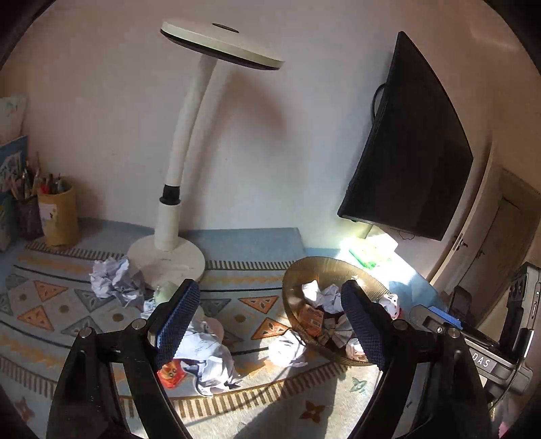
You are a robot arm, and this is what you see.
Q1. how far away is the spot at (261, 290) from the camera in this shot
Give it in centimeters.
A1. 39.6 cm.

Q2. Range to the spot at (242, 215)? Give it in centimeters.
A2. 49.1 cm.

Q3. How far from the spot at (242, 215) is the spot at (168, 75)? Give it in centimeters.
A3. 35.3 cm.

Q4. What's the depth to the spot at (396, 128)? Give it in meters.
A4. 0.393 m.

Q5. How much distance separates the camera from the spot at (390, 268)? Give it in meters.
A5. 0.622 m.

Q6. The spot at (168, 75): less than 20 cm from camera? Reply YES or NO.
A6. NO.

